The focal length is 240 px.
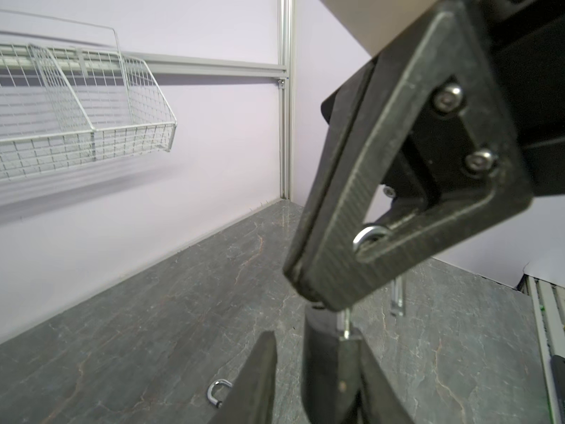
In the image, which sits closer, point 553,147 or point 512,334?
point 553,147

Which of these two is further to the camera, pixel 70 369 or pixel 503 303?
pixel 503 303

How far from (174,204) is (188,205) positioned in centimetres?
3.6

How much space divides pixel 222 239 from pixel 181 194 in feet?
0.48

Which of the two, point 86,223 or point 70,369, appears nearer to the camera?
point 70,369

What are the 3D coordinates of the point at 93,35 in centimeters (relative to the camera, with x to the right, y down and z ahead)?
(-29.7, -26.2, 40.6)

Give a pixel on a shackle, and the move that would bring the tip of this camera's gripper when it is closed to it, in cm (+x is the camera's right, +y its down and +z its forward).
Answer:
[219, 391], offset (-9.5, 18.4, 25.1)

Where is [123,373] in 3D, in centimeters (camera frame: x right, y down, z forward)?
(-22.8, 22.0, 37.5)

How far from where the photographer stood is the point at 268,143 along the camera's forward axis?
2.640 ft

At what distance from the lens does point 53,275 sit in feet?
1.58

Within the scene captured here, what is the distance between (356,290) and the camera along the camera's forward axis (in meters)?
0.06

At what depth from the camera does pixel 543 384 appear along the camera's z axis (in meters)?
0.32

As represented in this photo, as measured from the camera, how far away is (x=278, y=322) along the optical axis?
1.427 ft

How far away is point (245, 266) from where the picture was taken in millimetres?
563

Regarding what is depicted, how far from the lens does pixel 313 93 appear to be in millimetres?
719

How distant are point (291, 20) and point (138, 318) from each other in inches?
30.95

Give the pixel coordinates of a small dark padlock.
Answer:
[323, 367]

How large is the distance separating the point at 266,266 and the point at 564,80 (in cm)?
53.8

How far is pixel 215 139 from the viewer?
65.6 centimetres
